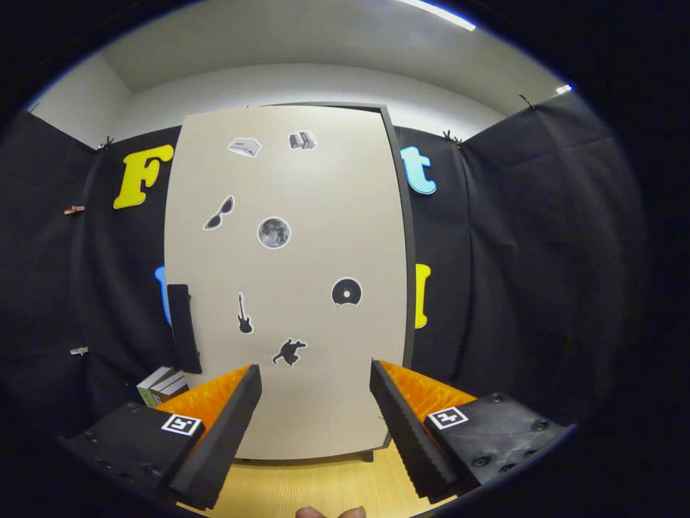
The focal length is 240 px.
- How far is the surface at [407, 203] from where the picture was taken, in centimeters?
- 33.6 centimeters
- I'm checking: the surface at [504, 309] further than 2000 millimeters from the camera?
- No
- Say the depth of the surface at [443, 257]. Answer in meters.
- 1.024 meters
